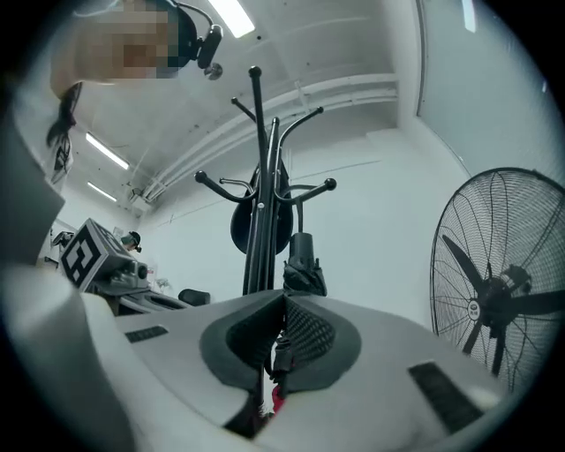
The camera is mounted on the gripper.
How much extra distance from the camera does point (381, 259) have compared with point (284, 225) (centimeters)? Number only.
45.7
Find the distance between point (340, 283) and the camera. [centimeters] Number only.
79.2
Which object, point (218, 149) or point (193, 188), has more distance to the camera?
point (193, 188)
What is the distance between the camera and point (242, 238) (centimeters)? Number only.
26.7
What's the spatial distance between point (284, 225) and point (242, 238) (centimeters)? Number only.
9.3
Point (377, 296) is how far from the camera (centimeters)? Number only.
66.4
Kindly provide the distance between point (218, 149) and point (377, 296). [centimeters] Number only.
227.3
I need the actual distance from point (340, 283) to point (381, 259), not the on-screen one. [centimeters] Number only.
31.5
